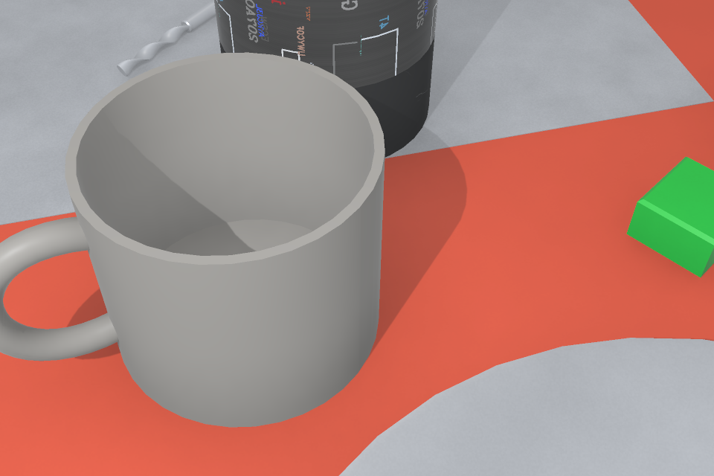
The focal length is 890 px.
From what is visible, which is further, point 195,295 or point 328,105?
point 328,105

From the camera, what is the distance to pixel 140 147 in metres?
0.290

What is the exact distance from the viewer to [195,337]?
0.247 meters

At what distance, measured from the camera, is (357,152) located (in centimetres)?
28.2

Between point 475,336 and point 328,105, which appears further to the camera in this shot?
point 475,336

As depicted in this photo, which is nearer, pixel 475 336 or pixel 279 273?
pixel 279 273

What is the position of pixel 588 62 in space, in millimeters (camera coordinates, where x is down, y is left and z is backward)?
(-81, -107, -412)

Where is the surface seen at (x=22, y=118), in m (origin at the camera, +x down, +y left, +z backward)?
(-0.051, 0.143, -0.383)

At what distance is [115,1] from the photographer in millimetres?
445

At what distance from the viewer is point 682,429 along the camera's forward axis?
26.7 centimetres

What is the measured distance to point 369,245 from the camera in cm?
25.7

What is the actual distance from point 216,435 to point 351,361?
0.158 feet

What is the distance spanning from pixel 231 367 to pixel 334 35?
126mm

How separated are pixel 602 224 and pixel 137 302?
0.184m

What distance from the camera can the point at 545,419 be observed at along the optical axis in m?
0.266

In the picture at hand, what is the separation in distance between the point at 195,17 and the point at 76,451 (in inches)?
8.97

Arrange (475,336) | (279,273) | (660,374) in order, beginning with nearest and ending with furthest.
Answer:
(279,273) → (660,374) → (475,336)

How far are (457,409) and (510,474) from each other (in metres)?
0.024

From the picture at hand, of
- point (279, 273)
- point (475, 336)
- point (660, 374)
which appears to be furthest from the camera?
point (475, 336)

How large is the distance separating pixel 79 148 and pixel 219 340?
0.224ft

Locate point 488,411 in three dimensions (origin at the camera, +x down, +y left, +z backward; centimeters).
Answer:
(5.2, -3.9, -26.5)

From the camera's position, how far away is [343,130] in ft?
0.933

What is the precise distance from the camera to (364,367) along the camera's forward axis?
29.7 cm
